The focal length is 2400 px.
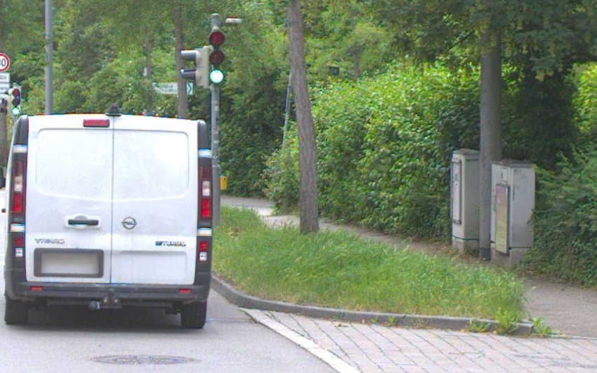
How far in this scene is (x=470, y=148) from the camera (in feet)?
114

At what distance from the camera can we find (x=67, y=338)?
65.1 ft

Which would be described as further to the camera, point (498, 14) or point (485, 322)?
point (498, 14)

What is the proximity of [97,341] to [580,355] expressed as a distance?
12.9 ft

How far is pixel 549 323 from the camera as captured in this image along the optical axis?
21592 mm

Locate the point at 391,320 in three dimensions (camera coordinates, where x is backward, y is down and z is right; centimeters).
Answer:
(-2245, 125, 86)

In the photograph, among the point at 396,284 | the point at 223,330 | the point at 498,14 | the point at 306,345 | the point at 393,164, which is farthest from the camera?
the point at 393,164

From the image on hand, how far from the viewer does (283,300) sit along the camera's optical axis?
2448 centimetres

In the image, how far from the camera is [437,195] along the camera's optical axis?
3719cm

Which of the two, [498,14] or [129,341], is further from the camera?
[498,14]

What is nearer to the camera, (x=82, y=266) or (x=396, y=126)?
(x=82, y=266)

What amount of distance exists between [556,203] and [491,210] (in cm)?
172

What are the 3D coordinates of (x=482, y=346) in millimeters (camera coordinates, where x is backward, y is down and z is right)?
(-19861, 1317, 1514)

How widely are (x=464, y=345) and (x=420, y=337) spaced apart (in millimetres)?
748

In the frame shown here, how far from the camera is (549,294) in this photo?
2566 cm

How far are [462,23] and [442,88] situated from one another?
537 cm

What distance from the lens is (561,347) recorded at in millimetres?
19914

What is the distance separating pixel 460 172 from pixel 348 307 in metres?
13.3

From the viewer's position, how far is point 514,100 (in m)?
32.5

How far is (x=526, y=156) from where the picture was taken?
104 ft

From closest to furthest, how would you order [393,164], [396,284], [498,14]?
[396,284]
[498,14]
[393,164]

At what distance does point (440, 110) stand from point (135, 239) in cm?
1731

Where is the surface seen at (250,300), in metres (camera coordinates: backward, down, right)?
(-25.38, 1.20, -0.50)
